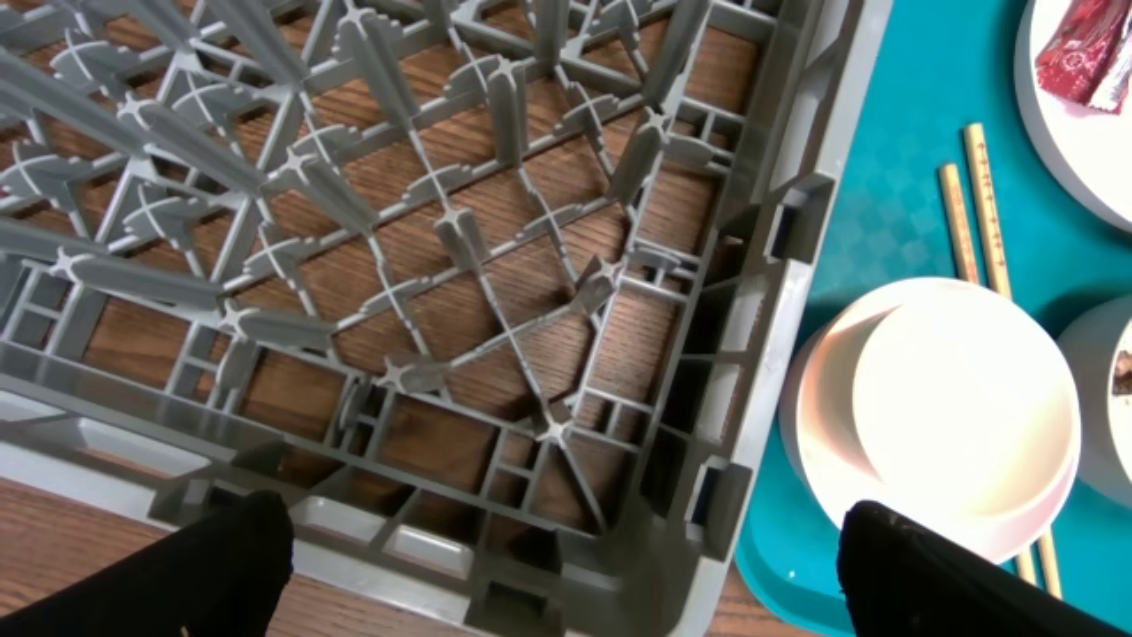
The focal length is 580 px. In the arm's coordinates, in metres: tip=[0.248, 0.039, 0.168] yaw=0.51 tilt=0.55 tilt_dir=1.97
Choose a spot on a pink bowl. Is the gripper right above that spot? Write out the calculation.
Pink bowl: at (938, 416)
Spot straight below the gripper: (538, 430)
Offset right in the image ≈ 0.132 m
Offset up in the image ≈ 0.012 m
Image right, in the arm's axes = (cos(yaw), sin(yaw)) = (cos(0.51), sin(0.51)) = (0.873, 0.488)
Image up, in the arm's axes = (-sin(yaw), cos(yaw)) = (-0.488, 0.873)
Move = offset right × image right + offset up × image up = 0.132 × (0.873, 0.488) + 0.012 × (-0.488, 0.873) = (0.109, 0.075) m
New position = tip + move = (0.248, 0.039) + (0.109, 0.075) = (0.357, 0.114) m
Length of the move = √(0.109² + 0.075²) = 0.132 m
Lined up (within 0.02 m)? 0.132 ≥ 0.02, so no
